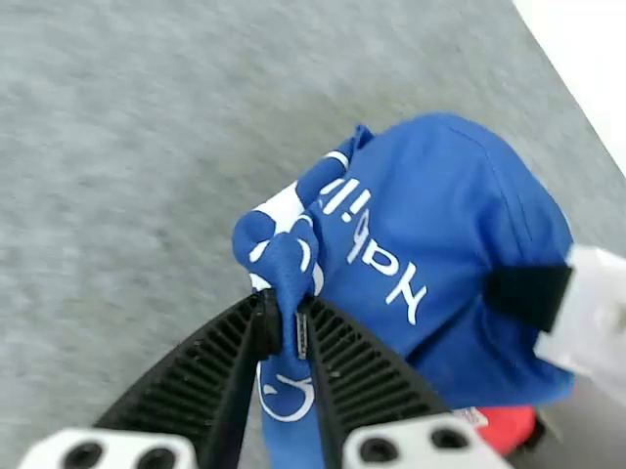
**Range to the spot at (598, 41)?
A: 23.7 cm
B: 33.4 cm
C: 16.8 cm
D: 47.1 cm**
D

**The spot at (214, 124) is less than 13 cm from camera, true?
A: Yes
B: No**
B

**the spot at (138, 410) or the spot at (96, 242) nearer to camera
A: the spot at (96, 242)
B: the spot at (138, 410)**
B

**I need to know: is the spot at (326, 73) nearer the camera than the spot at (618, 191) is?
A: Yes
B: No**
A

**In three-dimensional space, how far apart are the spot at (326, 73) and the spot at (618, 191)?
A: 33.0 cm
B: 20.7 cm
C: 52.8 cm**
A

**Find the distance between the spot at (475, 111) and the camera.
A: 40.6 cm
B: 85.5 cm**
A

